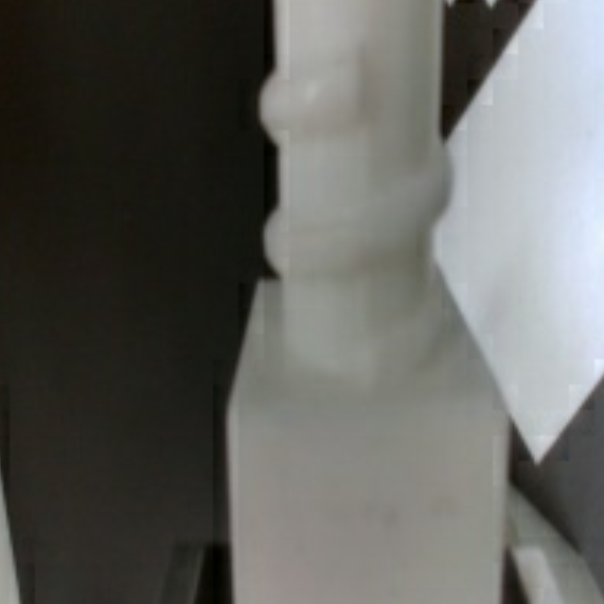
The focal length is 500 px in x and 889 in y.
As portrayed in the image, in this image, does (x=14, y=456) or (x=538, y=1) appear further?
(x=14, y=456)

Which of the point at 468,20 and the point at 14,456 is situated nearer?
the point at 468,20

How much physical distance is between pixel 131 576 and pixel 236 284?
53mm

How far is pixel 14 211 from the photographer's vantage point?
0.379 feet

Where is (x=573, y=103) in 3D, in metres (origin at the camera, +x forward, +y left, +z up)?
(0.109, -0.060, 0.025)

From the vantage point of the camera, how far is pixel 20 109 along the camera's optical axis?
11.2 centimetres

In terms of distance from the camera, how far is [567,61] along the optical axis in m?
0.107

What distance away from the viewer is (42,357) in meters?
0.122

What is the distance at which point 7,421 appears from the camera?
0.410ft

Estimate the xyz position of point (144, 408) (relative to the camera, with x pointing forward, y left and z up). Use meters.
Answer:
(0.124, 0.038, -0.015)

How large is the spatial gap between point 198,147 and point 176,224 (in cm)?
1.1

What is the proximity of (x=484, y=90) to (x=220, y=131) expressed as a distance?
0.058 metres

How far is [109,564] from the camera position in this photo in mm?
132

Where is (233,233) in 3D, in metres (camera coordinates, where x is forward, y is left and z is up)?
(0.115, 0.016, 0.009)

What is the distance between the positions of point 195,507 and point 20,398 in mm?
44

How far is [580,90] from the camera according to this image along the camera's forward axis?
0.355ft

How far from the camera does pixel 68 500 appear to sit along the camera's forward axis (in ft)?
0.422

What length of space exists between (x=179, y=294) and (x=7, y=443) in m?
0.049

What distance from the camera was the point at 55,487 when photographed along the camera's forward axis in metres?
0.128
